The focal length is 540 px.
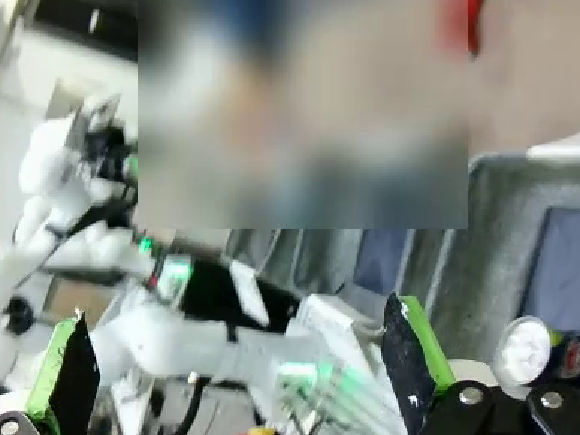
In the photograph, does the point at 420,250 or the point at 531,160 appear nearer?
the point at 531,160

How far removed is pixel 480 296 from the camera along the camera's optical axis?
541 millimetres

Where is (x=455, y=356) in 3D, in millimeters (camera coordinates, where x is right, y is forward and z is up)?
(171, 532, -141)

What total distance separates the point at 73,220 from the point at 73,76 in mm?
4517

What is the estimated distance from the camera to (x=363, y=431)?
3.020ft

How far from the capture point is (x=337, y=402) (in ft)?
3.33

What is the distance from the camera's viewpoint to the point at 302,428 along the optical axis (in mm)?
1055

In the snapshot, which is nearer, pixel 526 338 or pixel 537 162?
pixel 526 338

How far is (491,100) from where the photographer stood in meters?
0.66

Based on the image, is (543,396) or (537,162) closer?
(543,396)

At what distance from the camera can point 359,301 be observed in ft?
2.58

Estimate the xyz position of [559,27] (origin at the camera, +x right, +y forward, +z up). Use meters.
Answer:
(0.322, 0.562, 0.214)

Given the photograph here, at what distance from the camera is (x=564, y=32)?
554mm

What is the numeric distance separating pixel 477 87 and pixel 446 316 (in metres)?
0.33

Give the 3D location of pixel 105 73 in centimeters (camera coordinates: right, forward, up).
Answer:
(-182.1, 510.7, 143.5)

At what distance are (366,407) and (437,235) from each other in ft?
1.54

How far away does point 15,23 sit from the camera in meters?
4.68

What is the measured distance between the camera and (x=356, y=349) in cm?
66.9

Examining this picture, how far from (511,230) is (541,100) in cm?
16.0

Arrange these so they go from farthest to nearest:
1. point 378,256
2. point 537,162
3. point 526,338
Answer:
point 378,256, point 537,162, point 526,338

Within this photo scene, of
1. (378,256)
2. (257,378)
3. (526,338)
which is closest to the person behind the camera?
(526,338)

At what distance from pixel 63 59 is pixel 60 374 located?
554.0 centimetres

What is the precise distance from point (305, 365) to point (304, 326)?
0.349ft
